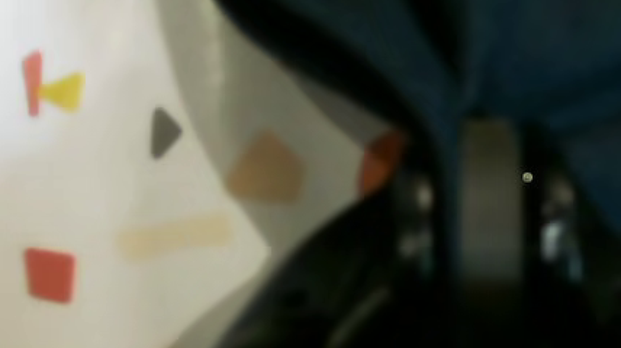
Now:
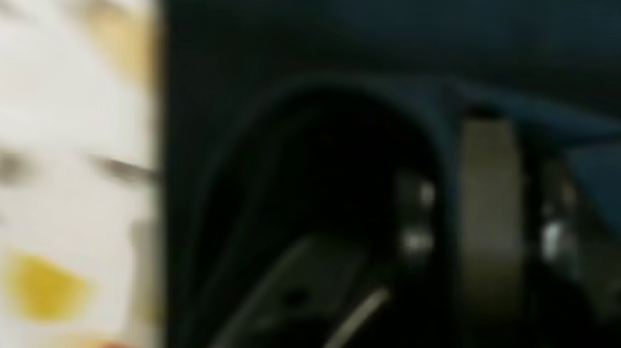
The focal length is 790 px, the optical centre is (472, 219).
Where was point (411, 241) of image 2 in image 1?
on the gripper
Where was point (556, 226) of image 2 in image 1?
on the gripper
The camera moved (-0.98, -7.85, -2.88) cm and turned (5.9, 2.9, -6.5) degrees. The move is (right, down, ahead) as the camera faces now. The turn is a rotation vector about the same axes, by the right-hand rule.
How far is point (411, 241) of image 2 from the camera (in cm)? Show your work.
In image 1: it moves with the camera, so can't triangulate
Estimated depth ≈ 9.5 cm
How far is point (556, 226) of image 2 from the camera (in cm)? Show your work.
In image 1: it moves with the camera, so can't triangulate
Estimated depth ≈ 9.8 cm
